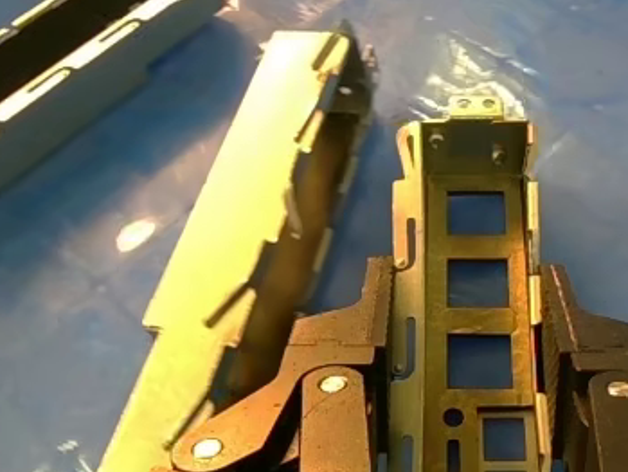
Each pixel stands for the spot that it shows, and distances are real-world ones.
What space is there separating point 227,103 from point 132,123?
2.7cm

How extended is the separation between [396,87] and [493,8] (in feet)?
0.139

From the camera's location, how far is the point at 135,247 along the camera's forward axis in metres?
0.201

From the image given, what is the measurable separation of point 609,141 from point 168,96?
12.3cm

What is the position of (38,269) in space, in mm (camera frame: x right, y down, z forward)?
(-66, 8, 203)

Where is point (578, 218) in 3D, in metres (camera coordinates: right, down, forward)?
(0.063, -0.004, 0.181)

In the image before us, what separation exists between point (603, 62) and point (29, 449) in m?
0.172

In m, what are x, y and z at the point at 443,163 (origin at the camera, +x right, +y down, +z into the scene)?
(0.026, -0.015, 0.158)

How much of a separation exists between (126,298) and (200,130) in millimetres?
54

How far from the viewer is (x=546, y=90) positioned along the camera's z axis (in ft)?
0.687

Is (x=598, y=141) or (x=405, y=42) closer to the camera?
(x=598, y=141)

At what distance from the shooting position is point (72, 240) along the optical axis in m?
0.207

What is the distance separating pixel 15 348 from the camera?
7.48 inches

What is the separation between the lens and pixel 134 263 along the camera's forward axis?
0.650ft

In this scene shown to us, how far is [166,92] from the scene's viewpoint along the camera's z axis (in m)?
0.233

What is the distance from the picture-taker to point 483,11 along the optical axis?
23.2 centimetres

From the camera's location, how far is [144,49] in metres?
0.230

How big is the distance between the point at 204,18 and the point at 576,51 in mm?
108

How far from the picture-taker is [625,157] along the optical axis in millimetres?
189
